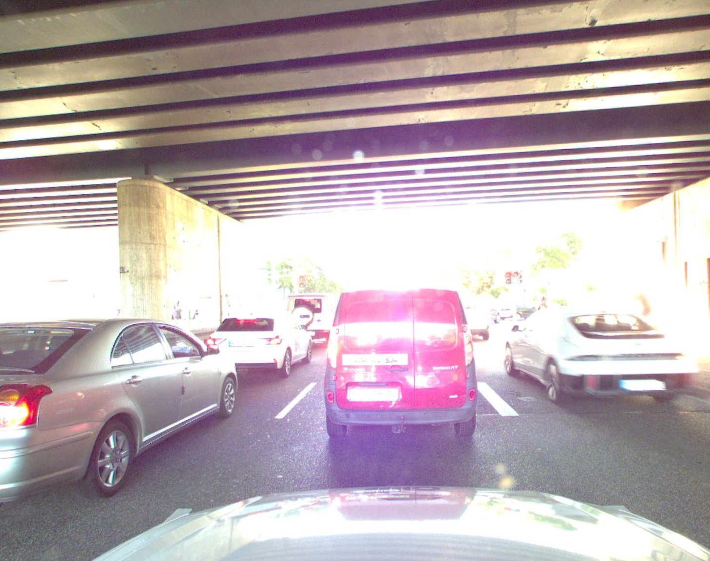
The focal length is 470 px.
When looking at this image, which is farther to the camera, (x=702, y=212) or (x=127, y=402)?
(x=702, y=212)

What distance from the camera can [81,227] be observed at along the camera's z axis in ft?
74.6

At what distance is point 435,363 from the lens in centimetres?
509

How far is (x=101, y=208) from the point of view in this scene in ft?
61.9

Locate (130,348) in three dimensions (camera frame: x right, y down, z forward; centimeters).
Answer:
(-229, 71, 508)

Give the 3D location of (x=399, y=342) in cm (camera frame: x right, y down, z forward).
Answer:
(51, 68, 512)

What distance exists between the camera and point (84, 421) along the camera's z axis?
3.66 meters

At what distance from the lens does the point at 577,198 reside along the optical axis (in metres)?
17.6

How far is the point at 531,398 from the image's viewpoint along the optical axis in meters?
7.26

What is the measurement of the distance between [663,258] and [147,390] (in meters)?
15.4

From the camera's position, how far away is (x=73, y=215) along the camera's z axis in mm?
19335

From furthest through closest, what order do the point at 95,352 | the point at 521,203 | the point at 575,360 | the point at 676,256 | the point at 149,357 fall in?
1. the point at 521,203
2. the point at 676,256
3. the point at 575,360
4. the point at 149,357
5. the point at 95,352

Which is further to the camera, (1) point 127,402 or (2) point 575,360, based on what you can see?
(2) point 575,360

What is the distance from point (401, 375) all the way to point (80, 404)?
9.56 ft

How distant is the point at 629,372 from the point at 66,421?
610 cm

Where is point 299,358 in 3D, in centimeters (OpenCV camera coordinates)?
(-130, 195, 1186)

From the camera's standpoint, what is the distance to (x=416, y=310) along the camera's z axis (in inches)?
204

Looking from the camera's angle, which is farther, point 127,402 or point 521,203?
point 521,203

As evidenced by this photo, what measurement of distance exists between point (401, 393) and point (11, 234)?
25.0 metres

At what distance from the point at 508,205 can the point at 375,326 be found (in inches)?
582

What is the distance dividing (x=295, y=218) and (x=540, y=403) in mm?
15055

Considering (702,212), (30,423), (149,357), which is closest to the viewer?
(30,423)

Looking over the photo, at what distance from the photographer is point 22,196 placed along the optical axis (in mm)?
16113
